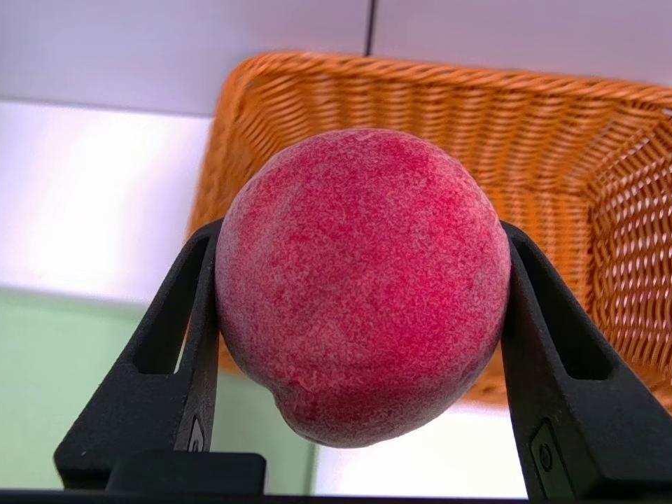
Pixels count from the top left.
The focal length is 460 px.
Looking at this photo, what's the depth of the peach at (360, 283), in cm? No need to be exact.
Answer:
That's 8 centimeters.
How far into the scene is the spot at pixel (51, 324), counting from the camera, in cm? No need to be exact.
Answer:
Maybe 32 centimeters.
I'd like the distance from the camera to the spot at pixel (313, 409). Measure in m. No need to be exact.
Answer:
Somewhere near 0.09 meters.
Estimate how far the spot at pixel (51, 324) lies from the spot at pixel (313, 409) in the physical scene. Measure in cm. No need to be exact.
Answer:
Best guess: 31 centimeters.
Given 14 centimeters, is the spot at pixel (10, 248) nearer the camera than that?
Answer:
No
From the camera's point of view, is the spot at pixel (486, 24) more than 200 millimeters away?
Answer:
Yes
